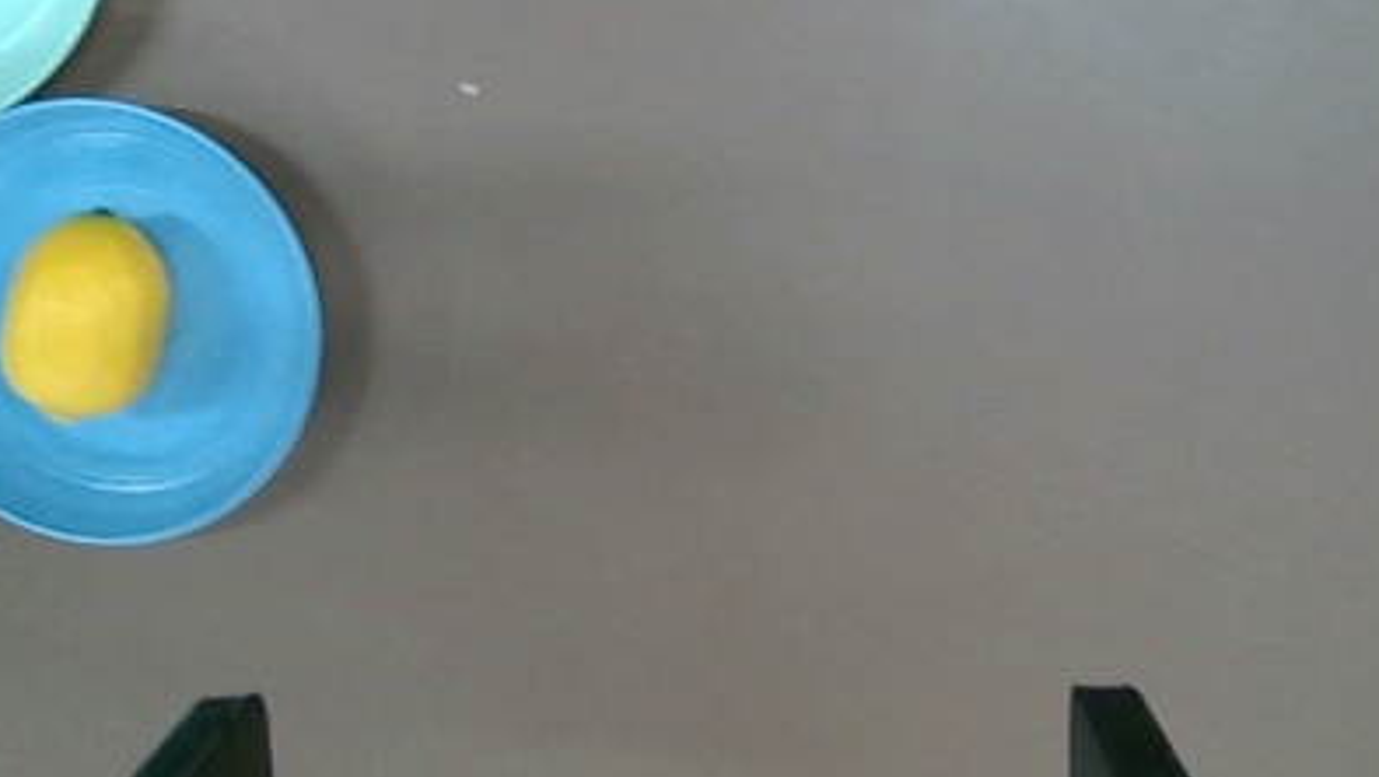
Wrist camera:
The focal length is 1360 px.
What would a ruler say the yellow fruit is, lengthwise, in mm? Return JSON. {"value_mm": 84}
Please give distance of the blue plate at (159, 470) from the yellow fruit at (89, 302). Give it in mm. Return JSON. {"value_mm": 96}
